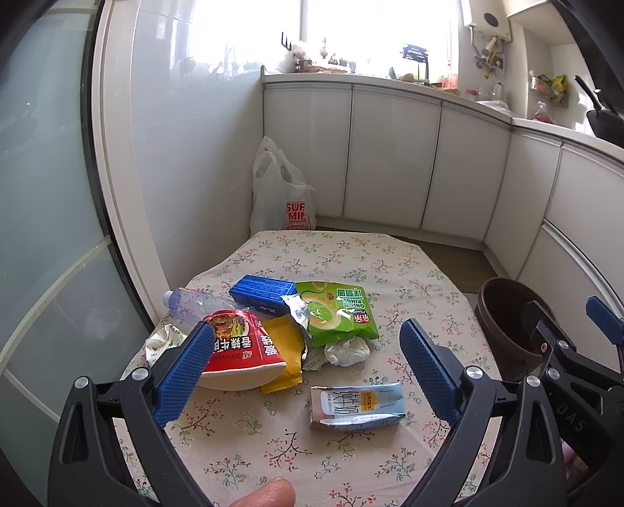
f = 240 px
Prompt: From the camera's point of view, which is nearer: the crumpled tissue near (345, 351) or the flattened light-blue milk carton near (357, 406)?
[A] the crumpled tissue
[B] the flattened light-blue milk carton
Response: [B]

Prompt: How far is it from the flattened light-blue milk carton near (357, 406) over to the red noodle cup near (242, 347)?
[A] 16.1cm
[B] 32.6cm
Response: [A]

Prompt: The blue box near (261, 291) vs the brown bin near (503, 312), which is nearer the lens?
[A] the blue box
[B] the brown bin
Response: [A]

Prompt: What is the depth value of the spot at (275, 252)?
[A] 125.9cm
[B] 269.2cm
[C] 58.8cm
Response: [C]

